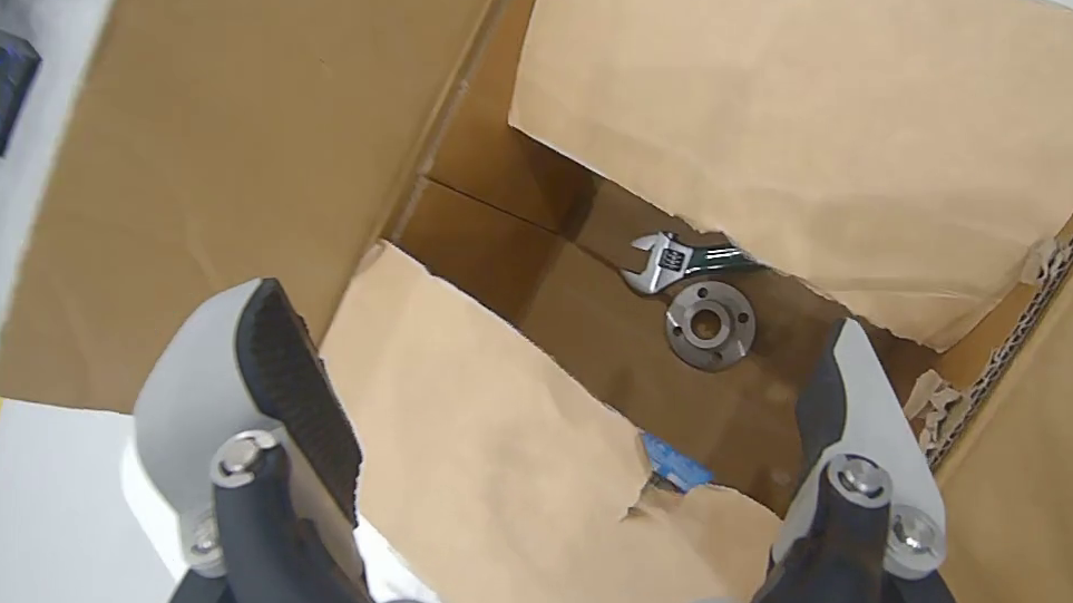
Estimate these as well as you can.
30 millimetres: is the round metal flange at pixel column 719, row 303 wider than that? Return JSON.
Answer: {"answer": true}
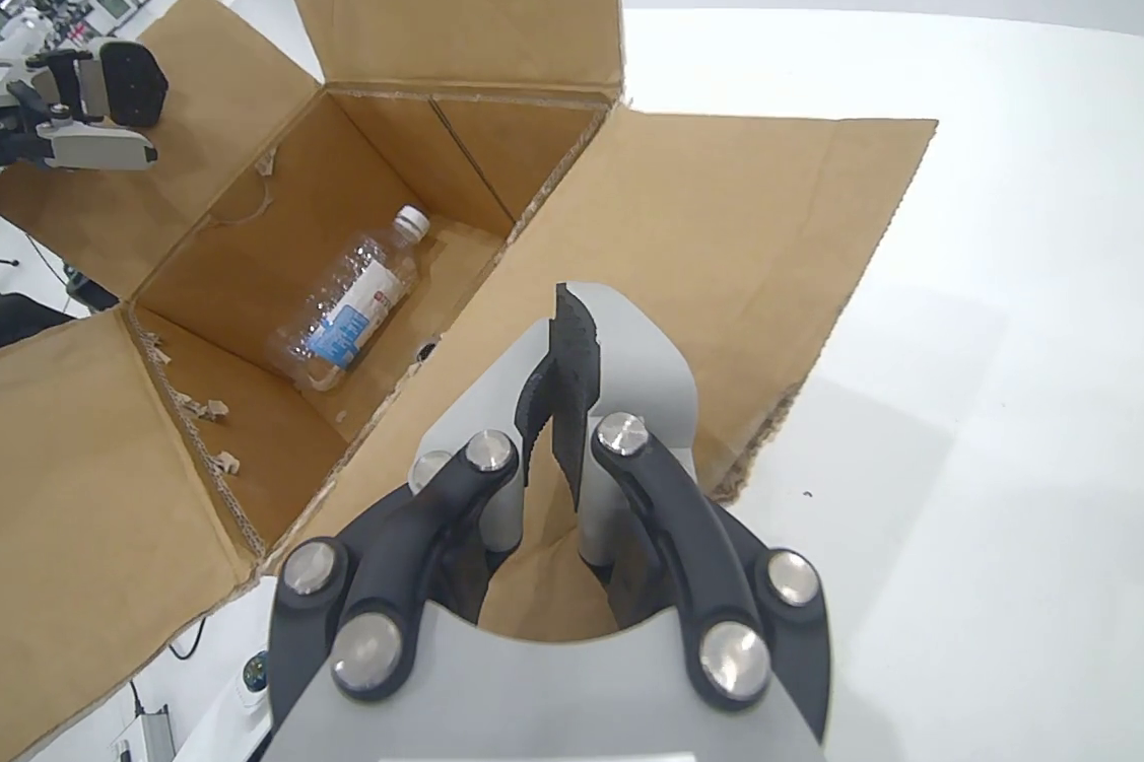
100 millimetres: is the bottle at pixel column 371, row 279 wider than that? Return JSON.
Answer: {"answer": false}
